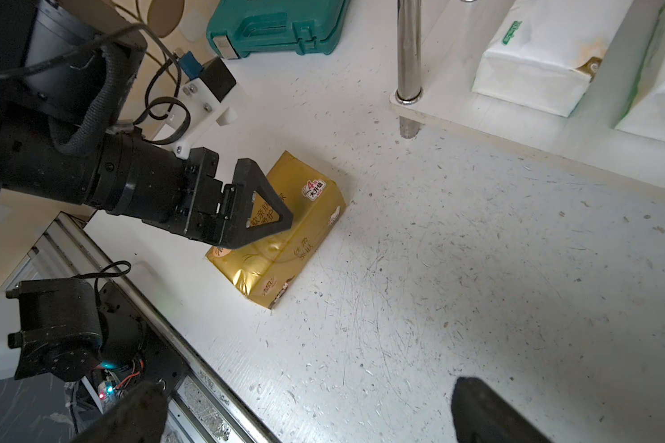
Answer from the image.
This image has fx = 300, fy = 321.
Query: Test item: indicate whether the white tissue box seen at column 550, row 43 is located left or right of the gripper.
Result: Right.
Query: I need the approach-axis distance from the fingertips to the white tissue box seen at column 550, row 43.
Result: 24.0 cm.
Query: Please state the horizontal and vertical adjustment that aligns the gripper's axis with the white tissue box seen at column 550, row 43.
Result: Right by 21.5 cm; up by 10.6 cm.
